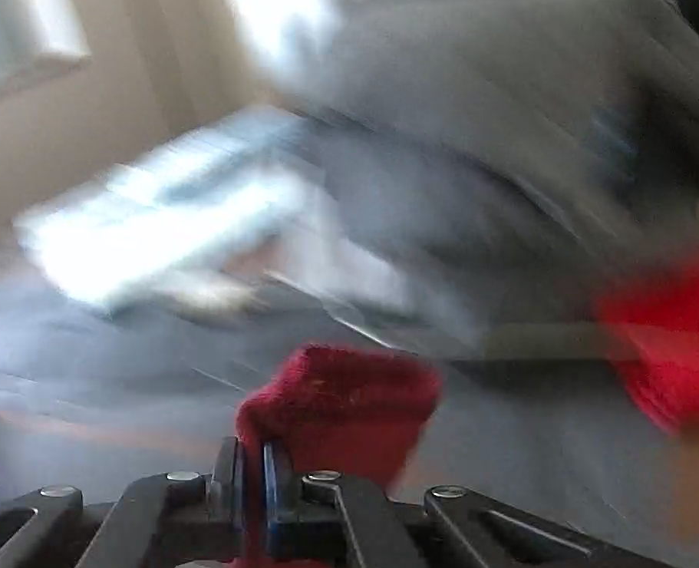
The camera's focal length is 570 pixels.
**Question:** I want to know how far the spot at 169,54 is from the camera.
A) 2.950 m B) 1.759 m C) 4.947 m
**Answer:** B

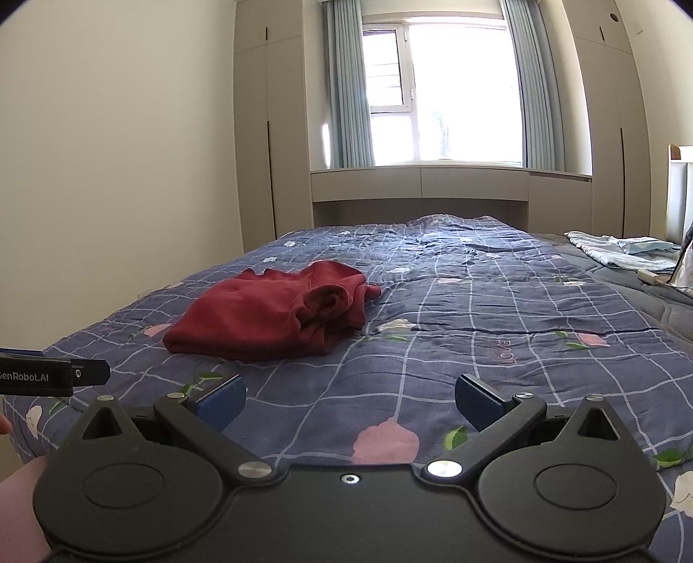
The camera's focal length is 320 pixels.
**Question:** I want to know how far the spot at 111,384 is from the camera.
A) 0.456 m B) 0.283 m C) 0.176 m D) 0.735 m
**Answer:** B

